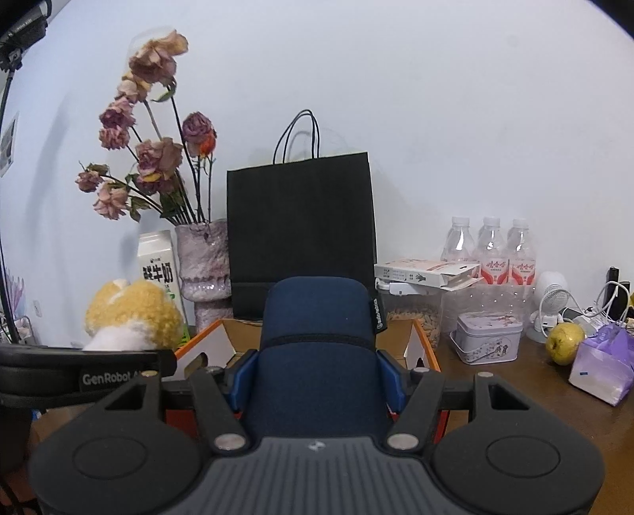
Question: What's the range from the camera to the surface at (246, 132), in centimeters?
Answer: 55.0 centimeters

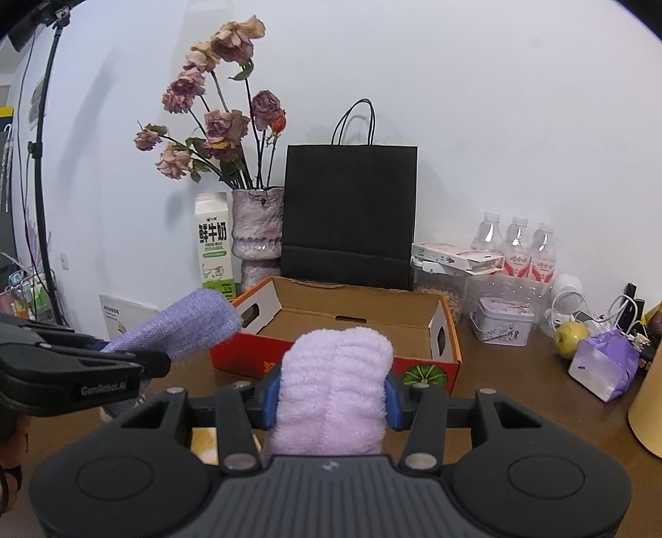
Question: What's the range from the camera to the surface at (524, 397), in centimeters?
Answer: 35.6 centimeters

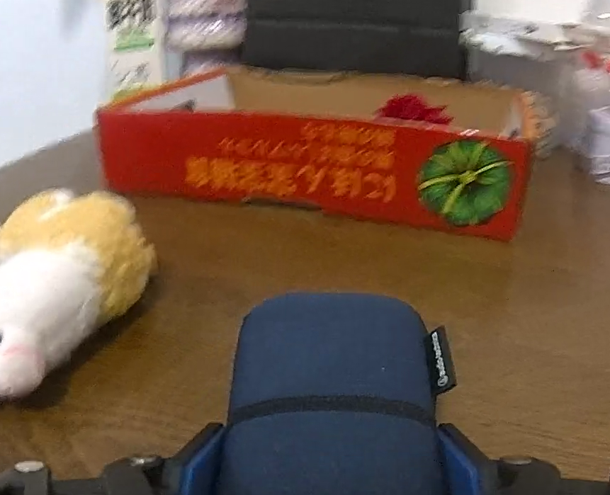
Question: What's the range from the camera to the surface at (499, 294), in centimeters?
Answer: 27.4 centimeters

